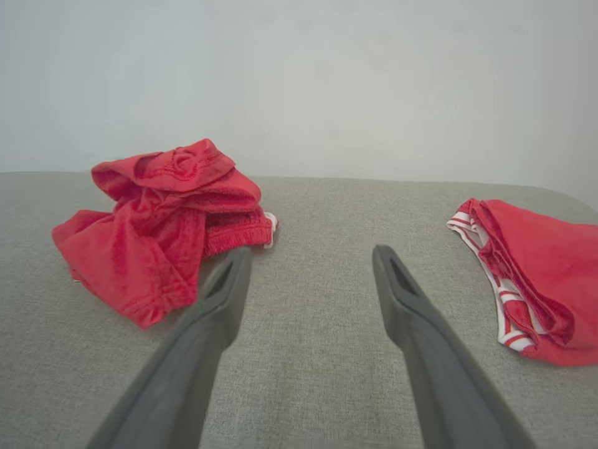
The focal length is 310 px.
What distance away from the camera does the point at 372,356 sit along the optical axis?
19.7cm

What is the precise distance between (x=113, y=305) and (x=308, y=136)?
47.5 centimetres

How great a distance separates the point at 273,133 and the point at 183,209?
40.5 cm

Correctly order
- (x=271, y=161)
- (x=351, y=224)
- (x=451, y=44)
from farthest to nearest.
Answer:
1. (x=271, y=161)
2. (x=451, y=44)
3. (x=351, y=224)

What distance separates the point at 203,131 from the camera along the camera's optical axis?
0.633 m

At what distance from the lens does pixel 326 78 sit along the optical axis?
55.0 cm

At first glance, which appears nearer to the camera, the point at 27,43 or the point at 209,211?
the point at 209,211

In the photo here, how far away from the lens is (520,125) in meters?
0.523

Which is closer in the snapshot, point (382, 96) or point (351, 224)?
point (351, 224)

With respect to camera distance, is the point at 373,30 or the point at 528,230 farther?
the point at 373,30

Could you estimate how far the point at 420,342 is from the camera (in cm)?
7.2

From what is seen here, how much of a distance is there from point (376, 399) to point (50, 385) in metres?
0.210

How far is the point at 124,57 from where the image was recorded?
0.594m

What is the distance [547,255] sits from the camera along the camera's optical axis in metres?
0.227

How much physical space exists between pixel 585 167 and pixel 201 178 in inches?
26.92

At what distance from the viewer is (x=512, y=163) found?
1.815ft

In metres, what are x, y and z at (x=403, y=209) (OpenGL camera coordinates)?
(0.124, 0.018, -0.357)

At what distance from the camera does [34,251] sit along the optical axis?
314 mm

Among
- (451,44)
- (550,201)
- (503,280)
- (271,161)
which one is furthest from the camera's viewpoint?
(271,161)

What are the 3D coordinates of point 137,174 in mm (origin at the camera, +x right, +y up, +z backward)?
(-113, 35, -227)

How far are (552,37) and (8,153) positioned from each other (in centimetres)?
110.3

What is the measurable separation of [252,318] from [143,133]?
0.571 meters

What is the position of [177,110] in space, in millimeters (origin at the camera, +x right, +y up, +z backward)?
(-231, 218, -624)
